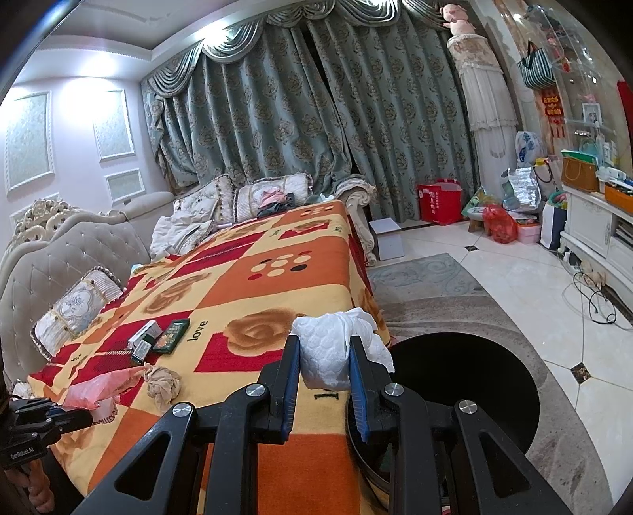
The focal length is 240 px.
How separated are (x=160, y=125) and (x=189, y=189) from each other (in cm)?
81.7

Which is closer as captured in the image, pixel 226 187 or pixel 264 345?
pixel 264 345

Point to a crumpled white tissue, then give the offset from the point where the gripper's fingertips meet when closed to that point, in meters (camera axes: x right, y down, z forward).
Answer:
(332, 348), offset (0.006, -0.002, -0.007)

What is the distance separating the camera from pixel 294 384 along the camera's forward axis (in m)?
0.09

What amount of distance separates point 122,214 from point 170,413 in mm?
2145

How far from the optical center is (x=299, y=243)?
0.67m

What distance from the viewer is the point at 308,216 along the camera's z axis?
944 mm

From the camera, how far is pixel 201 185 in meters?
2.03

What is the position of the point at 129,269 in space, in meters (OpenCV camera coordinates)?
(-1.276, -0.080, 1.299)

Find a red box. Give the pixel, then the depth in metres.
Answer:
[439, 202], 1.789 metres

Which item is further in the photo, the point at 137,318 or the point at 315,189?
the point at 315,189

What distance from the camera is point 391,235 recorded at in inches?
59.04

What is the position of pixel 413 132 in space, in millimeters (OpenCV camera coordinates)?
(865, -1345, 1791)

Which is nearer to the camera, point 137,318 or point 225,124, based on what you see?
point 137,318

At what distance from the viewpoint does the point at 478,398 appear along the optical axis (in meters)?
0.22

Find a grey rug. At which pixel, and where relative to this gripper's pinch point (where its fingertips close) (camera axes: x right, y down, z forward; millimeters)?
[434, 285], offset (606, -19, 1037)

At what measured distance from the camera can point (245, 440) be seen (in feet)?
0.19

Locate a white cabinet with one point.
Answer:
[597, 233]

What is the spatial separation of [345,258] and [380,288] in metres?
0.79

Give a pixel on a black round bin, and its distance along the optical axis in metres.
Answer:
(467,380), 0.242 metres

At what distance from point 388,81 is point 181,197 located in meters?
2.26

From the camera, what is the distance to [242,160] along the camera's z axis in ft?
6.11

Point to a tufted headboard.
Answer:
(52,253)
